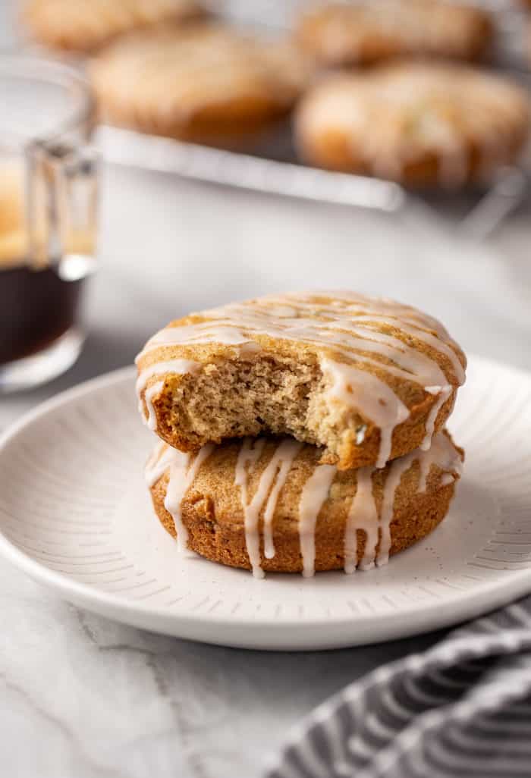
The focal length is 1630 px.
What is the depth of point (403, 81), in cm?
60.5
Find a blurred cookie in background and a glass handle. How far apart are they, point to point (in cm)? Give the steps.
Blurred cookie in background: at (198, 83), depth ≈ 61.9 cm
Glass handle: at (61, 208), depth ≈ 45.5 cm
Offset in the image plane ≈ 7.3 cm
Depth offset = 61.9 - 45.5 = 16.4 cm
Straight-line distance = √(offset in the image plane² + depth offset²) = √(7.3² + 16.4²) = 18.0 cm
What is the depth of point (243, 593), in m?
0.333
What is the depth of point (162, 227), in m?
0.604
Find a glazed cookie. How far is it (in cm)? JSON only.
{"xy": [304, 376], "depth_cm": 33.3}
